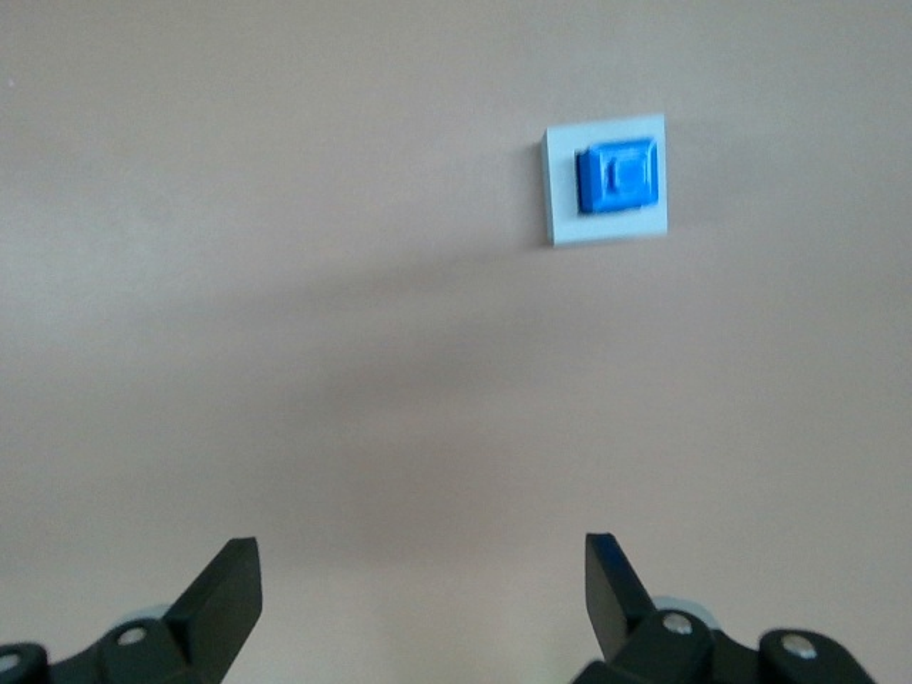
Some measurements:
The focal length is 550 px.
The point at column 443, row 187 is 0.000 meters above the work surface.
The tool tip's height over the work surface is 0.398 meters.
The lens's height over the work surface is 0.538 meters.
